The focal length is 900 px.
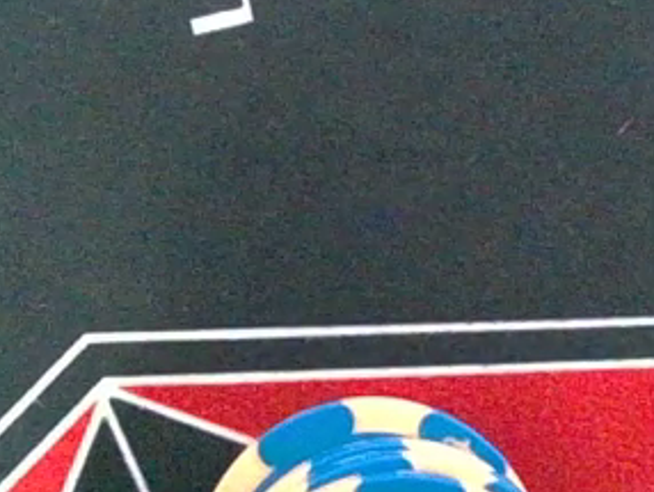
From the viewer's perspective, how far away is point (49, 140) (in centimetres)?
10.3

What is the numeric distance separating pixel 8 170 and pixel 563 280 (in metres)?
0.07

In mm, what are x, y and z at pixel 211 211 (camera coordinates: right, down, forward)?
(-13, -4, 103)

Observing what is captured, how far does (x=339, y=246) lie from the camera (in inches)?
4.08

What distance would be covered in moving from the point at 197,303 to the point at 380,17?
4.0cm

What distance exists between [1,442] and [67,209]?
0.03m

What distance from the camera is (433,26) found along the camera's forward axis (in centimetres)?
10.6

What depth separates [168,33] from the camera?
0.10 metres

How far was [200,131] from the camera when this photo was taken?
4.09 inches

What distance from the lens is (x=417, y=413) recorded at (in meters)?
0.10

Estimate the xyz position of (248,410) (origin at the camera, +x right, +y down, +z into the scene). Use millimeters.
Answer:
(-9, 19, 102)

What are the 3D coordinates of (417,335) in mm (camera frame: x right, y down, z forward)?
(10, 10, 104)

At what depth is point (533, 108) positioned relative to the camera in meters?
0.11

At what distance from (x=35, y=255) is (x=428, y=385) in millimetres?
47

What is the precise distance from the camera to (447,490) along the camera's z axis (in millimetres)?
89

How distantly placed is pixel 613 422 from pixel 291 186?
0.05m

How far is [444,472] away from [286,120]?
0.142 feet

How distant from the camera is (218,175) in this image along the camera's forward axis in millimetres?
104
